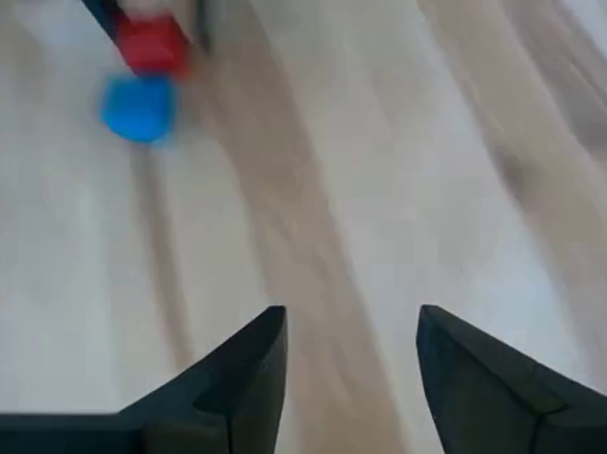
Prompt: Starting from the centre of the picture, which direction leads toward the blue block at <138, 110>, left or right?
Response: Left.

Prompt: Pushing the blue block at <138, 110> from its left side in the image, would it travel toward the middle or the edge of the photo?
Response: The middle.

